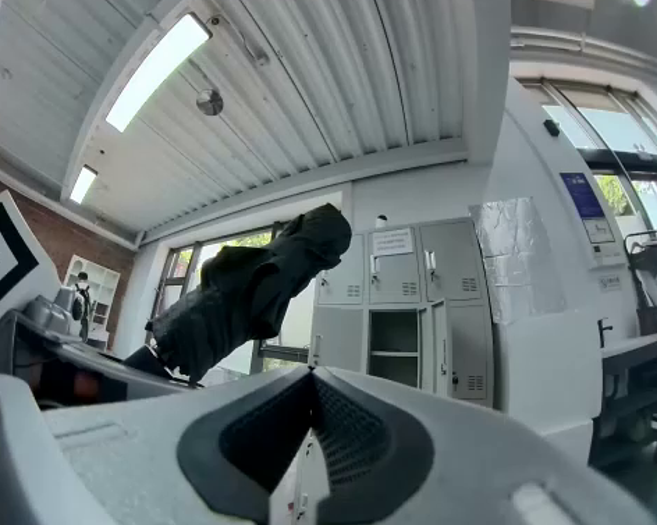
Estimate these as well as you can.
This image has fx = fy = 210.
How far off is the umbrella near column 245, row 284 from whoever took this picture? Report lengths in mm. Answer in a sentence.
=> The estimated depth of the umbrella near column 245, row 284 from the camera is 156 mm.
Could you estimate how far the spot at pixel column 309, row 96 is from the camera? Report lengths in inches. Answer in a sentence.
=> The spot at pixel column 309, row 96 appears at a camera distance of 55.9 in.
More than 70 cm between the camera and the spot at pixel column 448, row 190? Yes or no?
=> yes
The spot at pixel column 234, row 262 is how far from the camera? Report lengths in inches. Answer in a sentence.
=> From the lens, the spot at pixel column 234, row 262 is about 6.4 in away.
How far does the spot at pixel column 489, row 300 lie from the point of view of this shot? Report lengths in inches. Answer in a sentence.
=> The estimated depth of the spot at pixel column 489, row 300 from the camera is 34.3 in.
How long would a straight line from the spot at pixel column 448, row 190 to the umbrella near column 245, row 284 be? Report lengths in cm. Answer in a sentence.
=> The estimated distance from the umbrella near column 245, row 284 to the spot at pixel column 448, row 190 is 188.7 cm.
